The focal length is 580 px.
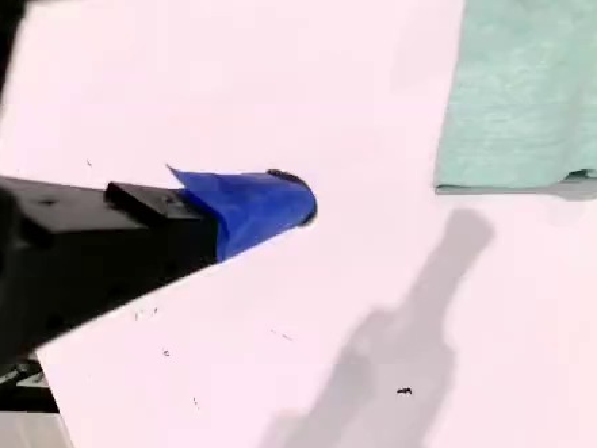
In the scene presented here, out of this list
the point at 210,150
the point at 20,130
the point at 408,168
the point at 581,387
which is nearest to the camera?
the point at 581,387

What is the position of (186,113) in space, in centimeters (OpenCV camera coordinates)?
(-5.3, -5.9, 29.0)

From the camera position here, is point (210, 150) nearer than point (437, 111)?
No

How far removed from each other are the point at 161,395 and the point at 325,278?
3.97 inches

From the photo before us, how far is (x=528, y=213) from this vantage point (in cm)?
15.7

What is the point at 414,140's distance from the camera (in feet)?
0.625

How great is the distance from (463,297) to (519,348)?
0.023m

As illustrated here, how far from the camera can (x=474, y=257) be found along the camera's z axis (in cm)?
16.7

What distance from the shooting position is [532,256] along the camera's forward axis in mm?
154

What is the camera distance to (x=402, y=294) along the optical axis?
18.2 cm

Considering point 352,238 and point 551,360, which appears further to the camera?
point 352,238

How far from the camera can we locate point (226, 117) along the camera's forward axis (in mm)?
266

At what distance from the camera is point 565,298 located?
146 millimetres

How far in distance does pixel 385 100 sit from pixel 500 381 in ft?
0.361

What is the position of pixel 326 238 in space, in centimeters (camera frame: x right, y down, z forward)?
(1.0, 0.6, 20.9)

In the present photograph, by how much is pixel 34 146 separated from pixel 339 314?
0.290 m

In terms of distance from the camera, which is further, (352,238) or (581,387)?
(352,238)

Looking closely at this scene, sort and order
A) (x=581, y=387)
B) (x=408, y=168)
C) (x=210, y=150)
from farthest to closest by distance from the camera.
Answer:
(x=210, y=150), (x=408, y=168), (x=581, y=387)

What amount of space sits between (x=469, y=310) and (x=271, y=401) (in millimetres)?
86

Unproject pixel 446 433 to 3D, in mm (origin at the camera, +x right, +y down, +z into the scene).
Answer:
(42, 65, 162)

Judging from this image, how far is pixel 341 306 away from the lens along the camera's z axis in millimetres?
198

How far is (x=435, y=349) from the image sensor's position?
6.68 inches

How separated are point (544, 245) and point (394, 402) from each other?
0.069m
